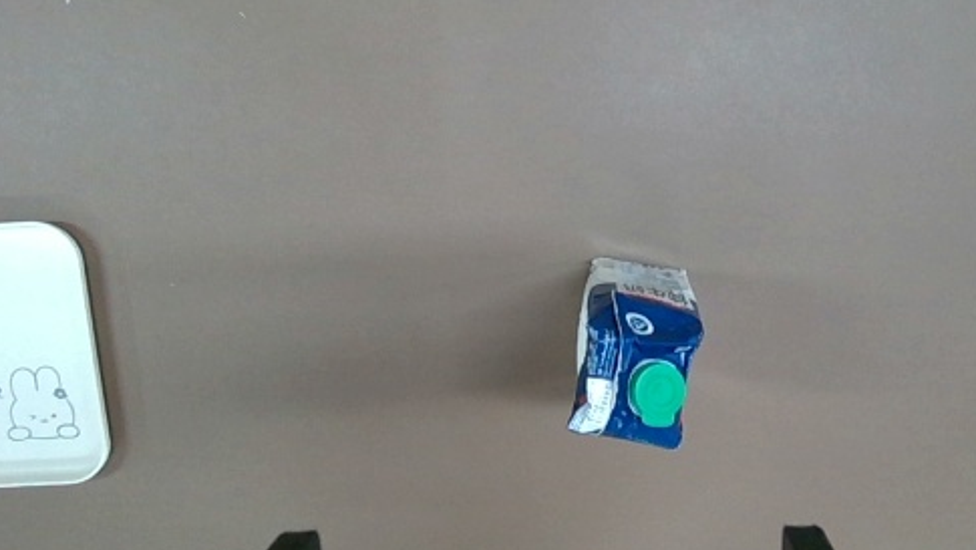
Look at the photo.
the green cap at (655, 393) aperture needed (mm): 31
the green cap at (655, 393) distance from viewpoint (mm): 429
